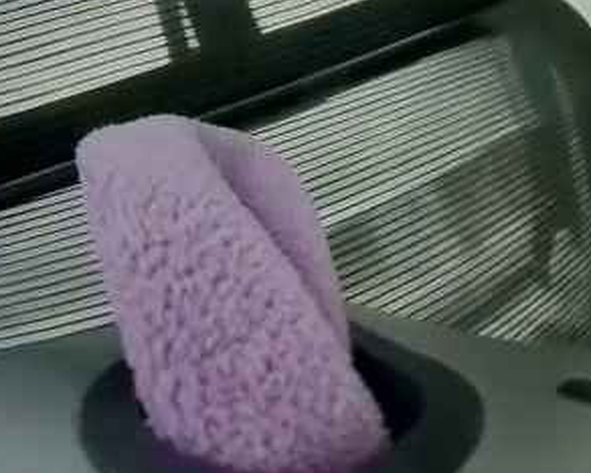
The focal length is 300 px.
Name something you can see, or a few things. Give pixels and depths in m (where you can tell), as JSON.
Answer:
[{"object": "cloth", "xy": [227, 316], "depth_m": 0.062}, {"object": "headrest", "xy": [166, 13]}]

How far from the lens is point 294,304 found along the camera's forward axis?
0.225 feet

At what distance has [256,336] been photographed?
0.206 feet

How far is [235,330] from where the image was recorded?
0.204ft

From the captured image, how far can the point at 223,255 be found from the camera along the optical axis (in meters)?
0.06

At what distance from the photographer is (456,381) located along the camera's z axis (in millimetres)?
69

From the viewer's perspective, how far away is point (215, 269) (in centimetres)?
6.3

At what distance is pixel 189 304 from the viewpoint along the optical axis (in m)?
0.06
